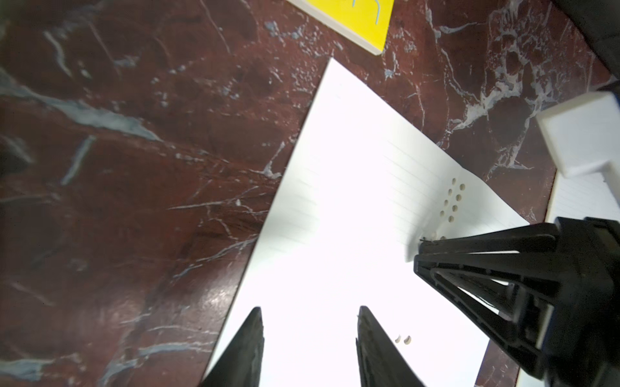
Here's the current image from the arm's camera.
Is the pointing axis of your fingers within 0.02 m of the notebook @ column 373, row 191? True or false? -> False
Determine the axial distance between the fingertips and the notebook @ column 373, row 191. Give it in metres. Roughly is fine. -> 0.08 m
